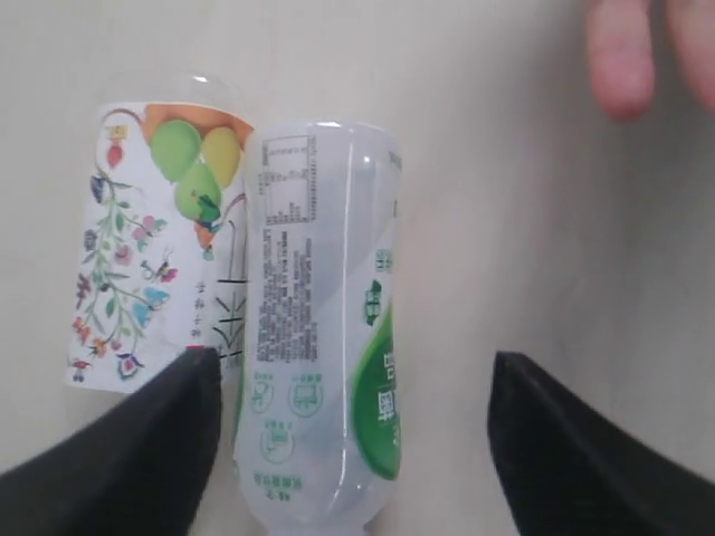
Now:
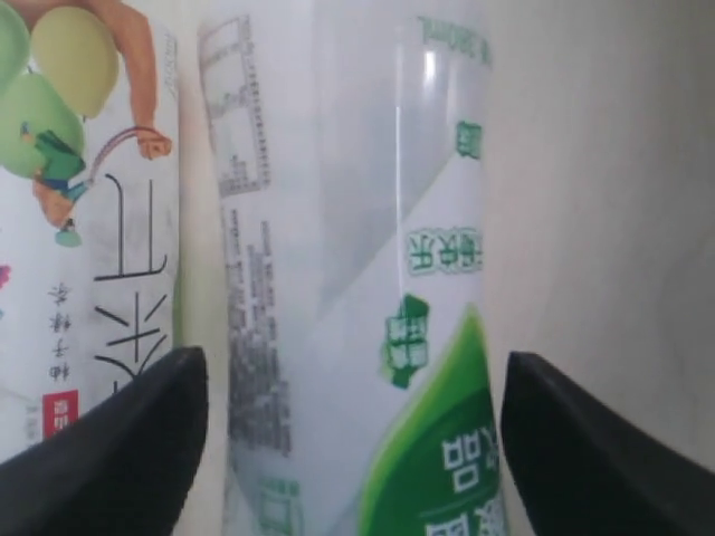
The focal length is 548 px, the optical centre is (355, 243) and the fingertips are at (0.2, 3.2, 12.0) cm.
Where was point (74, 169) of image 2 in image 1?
[215, 216]
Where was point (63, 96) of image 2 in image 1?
[214, 175]
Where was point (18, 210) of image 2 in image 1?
[185, 238]
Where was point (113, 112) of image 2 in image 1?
[235, 185]
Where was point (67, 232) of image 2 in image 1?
[208, 252]
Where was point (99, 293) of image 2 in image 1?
[218, 289]
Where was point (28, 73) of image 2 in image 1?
[198, 163]
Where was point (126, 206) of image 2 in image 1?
[236, 239]
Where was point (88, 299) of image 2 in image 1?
[213, 292]
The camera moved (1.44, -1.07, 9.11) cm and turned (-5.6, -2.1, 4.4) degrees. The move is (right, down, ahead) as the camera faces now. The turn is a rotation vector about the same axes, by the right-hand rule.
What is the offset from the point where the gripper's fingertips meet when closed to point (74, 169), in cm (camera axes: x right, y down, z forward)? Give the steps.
Match in image 1: (215, 216)
Lens distortion: small
With the camera's turn undone = (215, 216) rotated by (5.6, 2.1, -4.4) degrees = (231, 173)
Shift in x = 231 - 74 = 157 px
Pixels from centre = 231 - 355 = -124 px
Depth = (focal length * move right - pixels from centre * move ahead) / shift = (548 * 1.44 - (-124) * 9.11) / 157 = (789.12 - (-1129.64)) / 157 = 1918.76 / 157 = 12.2 cm
Right of the camera = (x - centre x) * depth / focal length = (74 - 355) * 12.2 / 548 = -6.3 cm
Down from the camera = (y - centre y) * depth / focal length = (169 - 243) * 12.2 / 548 = -1.6 cm
Offset = (right, down, depth) - fingertips = (-6.3, -1.6, 12.2) - (0.2, 3.2, 12.0) = (-6.5, -4.8, 0.2) cm
Would the fingertips close on that exact spot? no
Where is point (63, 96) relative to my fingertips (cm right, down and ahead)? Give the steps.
Match in image 1: (214, 175)
Lens distortion: small
With the camera's turn undone = (214, 175) rotated by (5.6, 2.1, -4.4) degrees = (226, 131)
Shift in x = 226 - 63 = 163 px
Pixels from centre = 226 - 355 = -129 px
Depth = (focal length * move right - pixels from centre * move ahead) / shift = (548 * 1.44 - (-129) * 9.11) / 163 = (789.12 - (-1175.19)) / 163 = 1964.31 / 163 = 12.1 cm
Right of the camera = (x - centre x) * depth / focal length = (63 - 355) * 12.1 / 548 = -6.4 cm
Down from the camera = (y - centre y) * depth / focal length = (96 - 243) * 12.1 / 548 = -3.2 cm
Offset = (right, down, depth) - fingertips = (-6.4, -3.2, 12.1) - (0.2, 3.2, 12.0) = (-6.6, -6.4, 0.1) cm
Would the fingertips close on that exact spot? no
